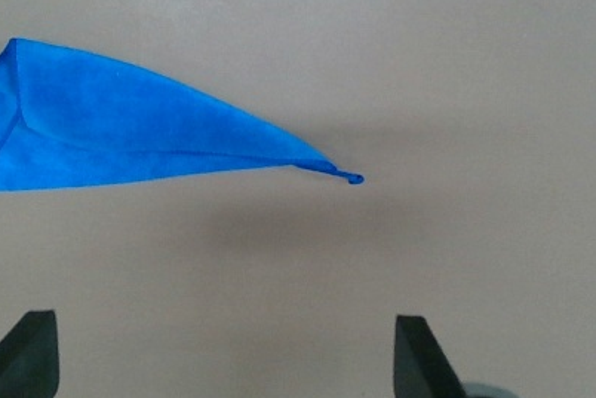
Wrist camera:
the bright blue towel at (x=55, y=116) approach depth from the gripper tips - 0.374m
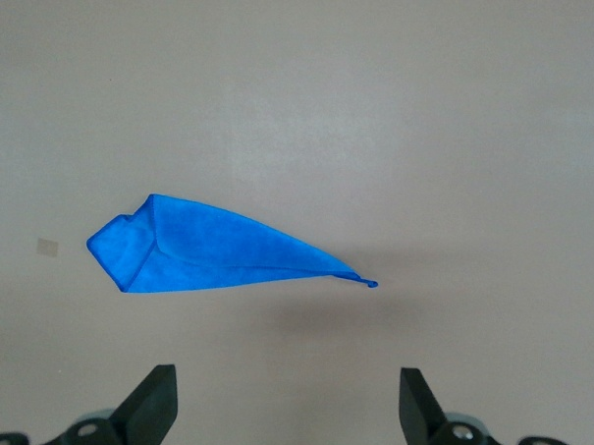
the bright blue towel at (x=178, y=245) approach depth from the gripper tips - 0.387m
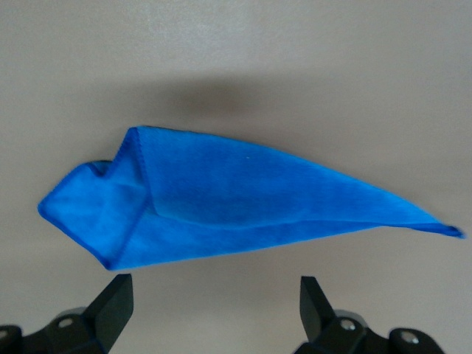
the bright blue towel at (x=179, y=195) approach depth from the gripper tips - 0.099m
